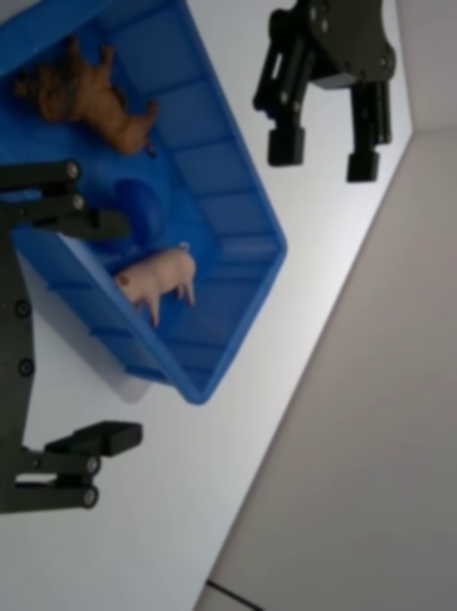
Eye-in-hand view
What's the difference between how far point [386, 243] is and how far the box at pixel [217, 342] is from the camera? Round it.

40cm

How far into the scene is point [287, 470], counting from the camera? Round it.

52cm

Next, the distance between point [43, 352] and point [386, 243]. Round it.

62cm

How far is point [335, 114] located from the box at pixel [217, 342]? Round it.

47cm

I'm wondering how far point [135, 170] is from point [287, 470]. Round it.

38cm

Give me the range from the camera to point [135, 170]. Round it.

35cm

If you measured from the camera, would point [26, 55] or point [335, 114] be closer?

Point [26, 55]

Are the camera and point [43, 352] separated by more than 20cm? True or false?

True

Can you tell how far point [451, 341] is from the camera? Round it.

56cm

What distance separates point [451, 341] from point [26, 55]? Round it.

55cm

